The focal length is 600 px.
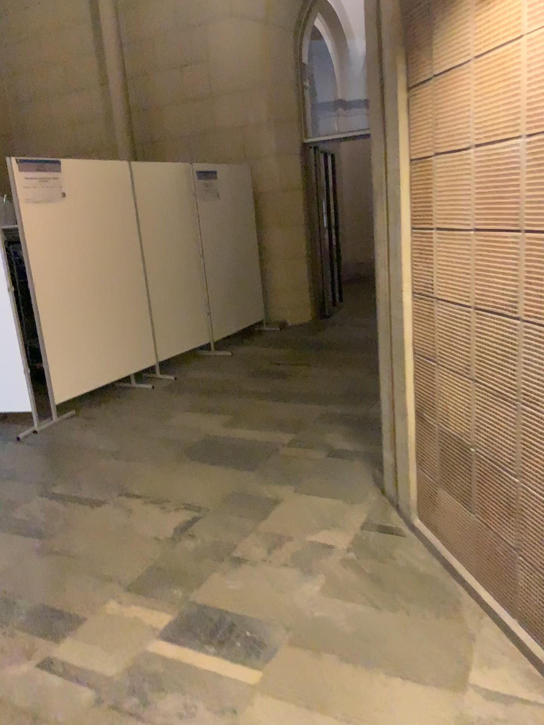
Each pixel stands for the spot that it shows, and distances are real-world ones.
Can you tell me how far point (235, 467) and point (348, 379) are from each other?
175 centimetres

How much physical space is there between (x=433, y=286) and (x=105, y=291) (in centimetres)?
339

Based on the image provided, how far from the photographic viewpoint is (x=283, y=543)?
8.79 ft

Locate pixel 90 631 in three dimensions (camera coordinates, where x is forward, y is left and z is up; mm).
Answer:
(2207, 659, -1015)

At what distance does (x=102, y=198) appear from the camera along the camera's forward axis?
495 centimetres

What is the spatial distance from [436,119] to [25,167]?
10.3ft

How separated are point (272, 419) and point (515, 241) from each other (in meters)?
2.75

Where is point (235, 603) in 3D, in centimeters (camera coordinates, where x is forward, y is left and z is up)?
(230, 14, -95)

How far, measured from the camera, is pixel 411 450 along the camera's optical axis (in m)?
2.64

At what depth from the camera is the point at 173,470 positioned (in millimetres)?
3549

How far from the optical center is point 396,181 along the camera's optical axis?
7.98 feet

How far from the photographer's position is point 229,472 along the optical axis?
3.45m

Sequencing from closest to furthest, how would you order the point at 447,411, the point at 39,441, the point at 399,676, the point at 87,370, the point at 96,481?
the point at 399,676, the point at 447,411, the point at 96,481, the point at 39,441, the point at 87,370

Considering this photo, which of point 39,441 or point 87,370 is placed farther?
point 87,370

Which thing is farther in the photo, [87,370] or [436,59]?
[87,370]

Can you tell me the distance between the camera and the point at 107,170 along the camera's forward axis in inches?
196

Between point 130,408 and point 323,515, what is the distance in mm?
2344

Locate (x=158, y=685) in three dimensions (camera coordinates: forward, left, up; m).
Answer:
(1.92, 0.36, -1.05)

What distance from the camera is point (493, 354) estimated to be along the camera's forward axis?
192 centimetres

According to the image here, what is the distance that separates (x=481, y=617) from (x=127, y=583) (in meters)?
1.38

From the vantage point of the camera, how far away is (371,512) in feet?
9.43

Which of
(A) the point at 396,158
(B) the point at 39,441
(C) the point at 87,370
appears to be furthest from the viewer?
(C) the point at 87,370

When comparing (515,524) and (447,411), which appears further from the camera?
(447,411)
